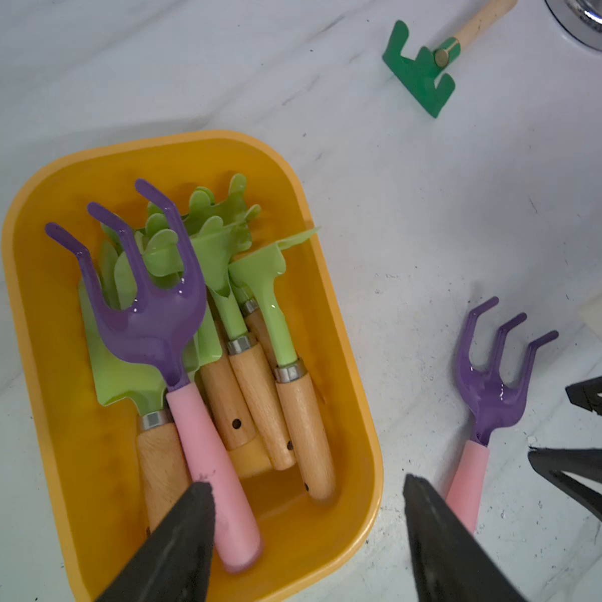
Along the direction of approach, how far does the purple pink-handled plastic rake at (496, 402) lie ahead of the tips? Roughly is fine.
=> 15 centimetres
Work out how far left or right the purple pink-handled plastic rake at (496, 402) is from the claw. Roughly is fine.
=> right 16 centimetres
